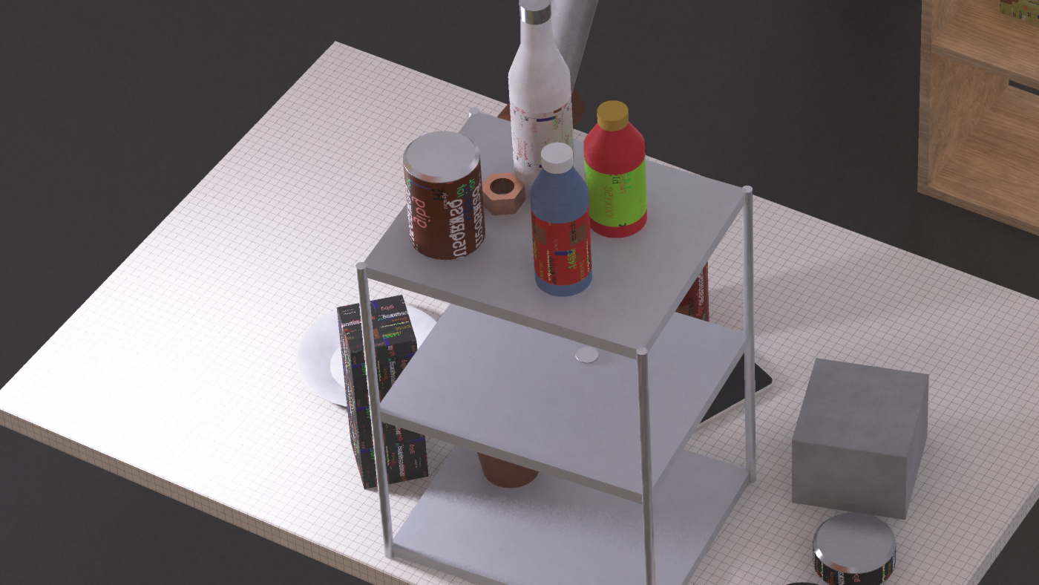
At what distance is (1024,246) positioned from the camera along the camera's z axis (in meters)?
5.884

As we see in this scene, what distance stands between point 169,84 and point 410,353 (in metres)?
1.915

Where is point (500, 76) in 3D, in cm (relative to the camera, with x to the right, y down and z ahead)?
(-2.7, -31.3, 619.4)

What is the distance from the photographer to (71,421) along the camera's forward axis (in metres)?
4.593

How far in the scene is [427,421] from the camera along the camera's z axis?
4.267 meters

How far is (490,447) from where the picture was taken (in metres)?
4.239

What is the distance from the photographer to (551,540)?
4414 mm

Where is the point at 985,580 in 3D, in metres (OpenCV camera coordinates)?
(0.593, 0.367, 5.437)

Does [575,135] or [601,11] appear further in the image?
[601,11]

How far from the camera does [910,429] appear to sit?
439.4cm

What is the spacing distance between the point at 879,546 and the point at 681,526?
0.210 meters

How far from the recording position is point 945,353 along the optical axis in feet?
15.110

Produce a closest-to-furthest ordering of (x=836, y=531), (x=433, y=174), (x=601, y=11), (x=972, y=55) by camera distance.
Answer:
(x=433, y=174) → (x=836, y=531) → (x=972, y=55) → (x=601, y=11)

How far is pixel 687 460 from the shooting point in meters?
4.487

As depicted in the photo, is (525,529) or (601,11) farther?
(601,11)

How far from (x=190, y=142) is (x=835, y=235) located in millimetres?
1609

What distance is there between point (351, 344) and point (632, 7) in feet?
6.600

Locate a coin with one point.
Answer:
[587, 355]
